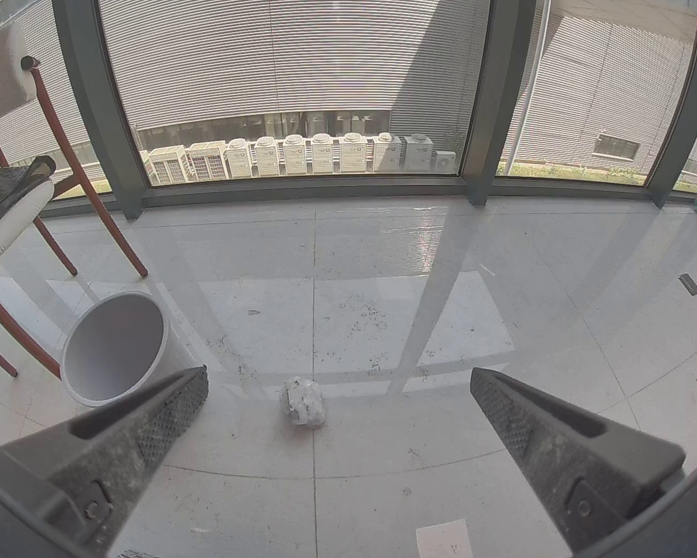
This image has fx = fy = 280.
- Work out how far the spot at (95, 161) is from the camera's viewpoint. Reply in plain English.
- I'd say 891 millimeters.
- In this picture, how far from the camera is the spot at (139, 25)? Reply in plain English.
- 571 millimeters.
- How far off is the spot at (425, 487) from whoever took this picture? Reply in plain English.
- I'd say 472 millimeters.
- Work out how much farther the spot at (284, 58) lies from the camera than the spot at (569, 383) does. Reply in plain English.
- Close to 169 millimeters.
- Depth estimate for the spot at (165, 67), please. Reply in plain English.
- Roughly 708 millimeters.
